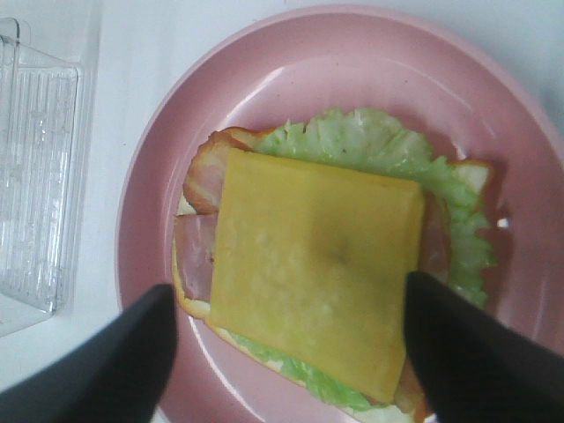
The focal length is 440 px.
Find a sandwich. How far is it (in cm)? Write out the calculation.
Position in the image: (306, 220)
Edges: (268, 366), (396, 119)
Span in pixels = sqrt((396 - 268)^2 + (366 - 119)^2) = 278 px
True span ≈ 11.3 cm
Distance from the camera = focal length * true span / span in pixels = 440 * 11.3 / 278 = 17.9 cm
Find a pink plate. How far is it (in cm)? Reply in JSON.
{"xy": [302, 62], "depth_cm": 19.5}
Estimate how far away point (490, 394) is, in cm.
7.6
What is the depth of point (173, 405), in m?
0.21
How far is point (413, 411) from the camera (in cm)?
16.1
